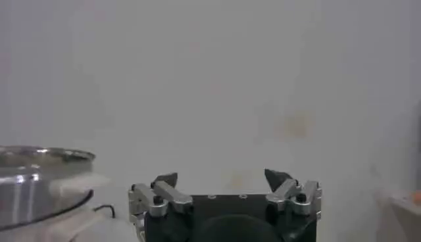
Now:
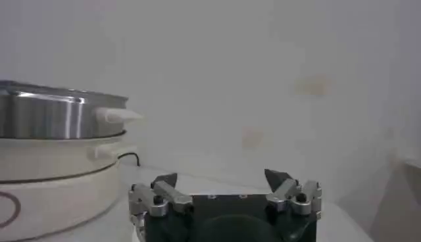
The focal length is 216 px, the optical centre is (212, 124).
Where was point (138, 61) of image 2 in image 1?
[113, 105]
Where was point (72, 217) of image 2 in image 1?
out of view
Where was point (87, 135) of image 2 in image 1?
[41, 213]
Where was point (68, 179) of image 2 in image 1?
out of view
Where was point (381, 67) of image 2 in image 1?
[357, 105]
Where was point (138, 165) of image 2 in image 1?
[113, 217]
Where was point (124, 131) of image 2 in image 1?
[92, 195]
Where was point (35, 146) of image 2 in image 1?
out of view
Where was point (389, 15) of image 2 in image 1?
[359, 56]
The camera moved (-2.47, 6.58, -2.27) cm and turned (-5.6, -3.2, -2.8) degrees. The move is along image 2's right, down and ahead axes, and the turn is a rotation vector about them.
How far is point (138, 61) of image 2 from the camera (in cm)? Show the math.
Same point in image 1: (113, 105)
Lens distortion: small
Corrected for the turn = (113, 105) rotated by (5.6, 3.2, 2.8) degrees = (127, 80)
Disparity in y = 80 - 61 = 19 px
Pixels from centre = 80 - 124 = -44 px
Depth = (focal length × move down - pixels from centre × move ahead) / disparity = (216 × 6.58 - (-44) × (-2.27)) / 19 = (1421.28 - 99.88) / 19 = 1321.4 / 19 = 69.5 cm
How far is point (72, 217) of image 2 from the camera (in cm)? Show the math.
Same point in image 1: out of view, so can't triangulate
Estimated depth ≈ 33.4 cm
